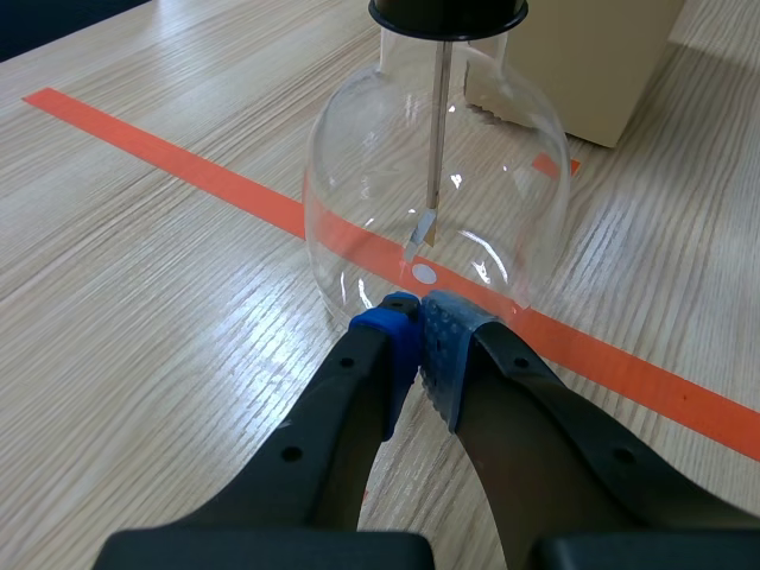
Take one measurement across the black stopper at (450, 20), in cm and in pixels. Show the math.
Actual span ≈ 3.5 cm
Endpoints: (377, 20), (521, 20)
Apparent span = 521 - 377 = 144 px
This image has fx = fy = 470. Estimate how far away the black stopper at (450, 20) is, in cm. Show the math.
Depth = focal length * actual span / apparent span = 470 * 3.5 / 144 = 11.4 cm
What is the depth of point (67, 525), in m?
0.148
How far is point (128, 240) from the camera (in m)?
0.228
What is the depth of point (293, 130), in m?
0.285
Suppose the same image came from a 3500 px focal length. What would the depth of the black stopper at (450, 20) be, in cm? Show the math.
Depth = focal length * actual span / apparent span = 3500 * 3.5 / 144 = 85.1 cm
